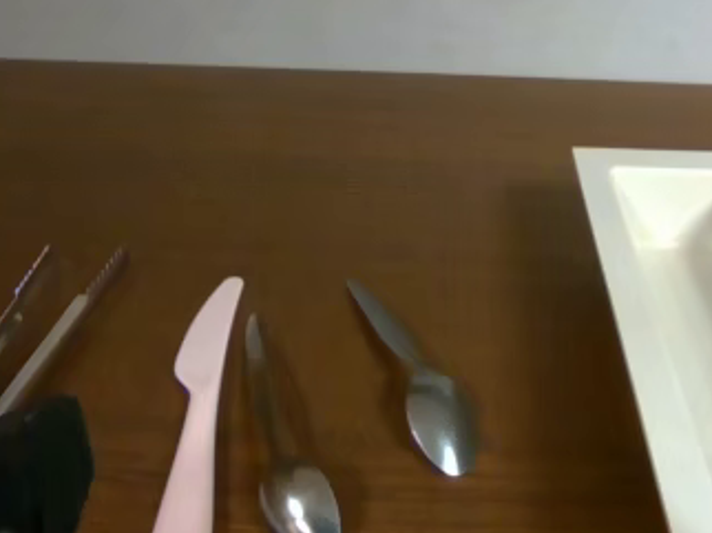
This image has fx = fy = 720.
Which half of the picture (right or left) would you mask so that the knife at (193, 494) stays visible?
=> right
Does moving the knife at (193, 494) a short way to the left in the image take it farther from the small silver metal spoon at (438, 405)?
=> yes
